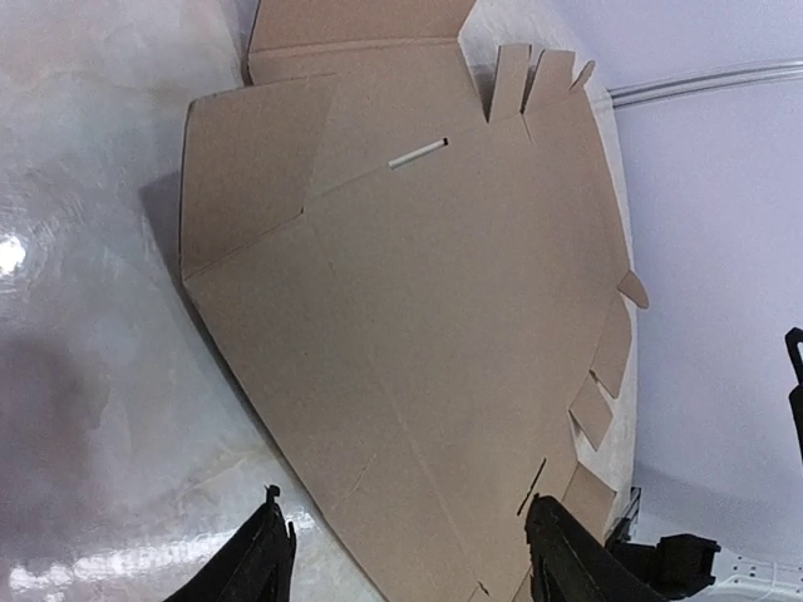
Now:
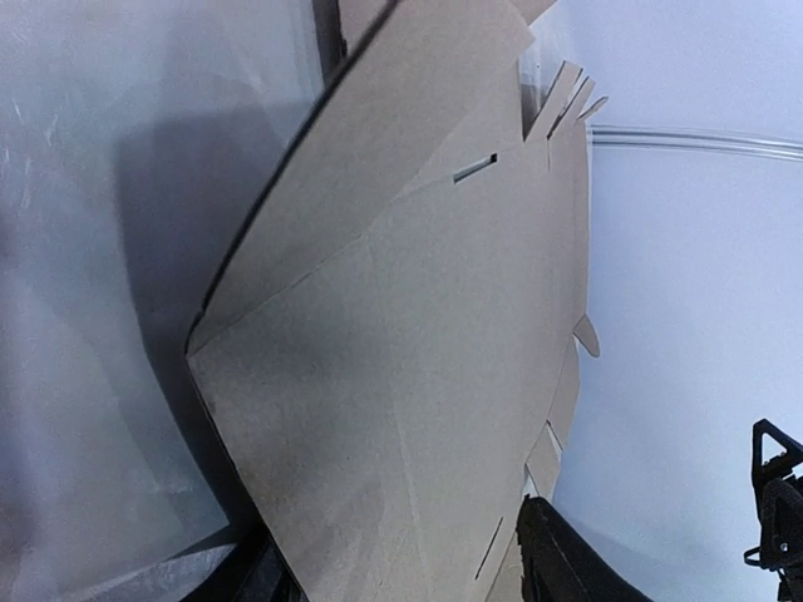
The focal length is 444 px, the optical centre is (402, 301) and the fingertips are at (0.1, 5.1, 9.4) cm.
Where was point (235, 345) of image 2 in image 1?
[214, 278]
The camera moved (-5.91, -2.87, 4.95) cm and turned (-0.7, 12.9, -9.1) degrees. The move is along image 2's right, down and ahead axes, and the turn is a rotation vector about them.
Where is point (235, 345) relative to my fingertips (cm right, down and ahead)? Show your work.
In image 1: (214, 278)
Lens distortion: too large to triangulate
Estimated depth ≈ 7.9 cm
Right of the camera = (x - centre x) × depth / focal length = (235 - 402) × 7.9 / 444 = -3.0 cm
Down from the camera = (y - centre y) × depth / focal length = (345 - 301) × 7.9 / 444 = 0.8 cm
Offset = (right, down, depth) - fingertips = (-3.0, 0.8, 7.9) - (0.1, 5.1, 9.4) = (-3.1, -4.3, -1.5) cm
Is that point where the fingertips would close? no
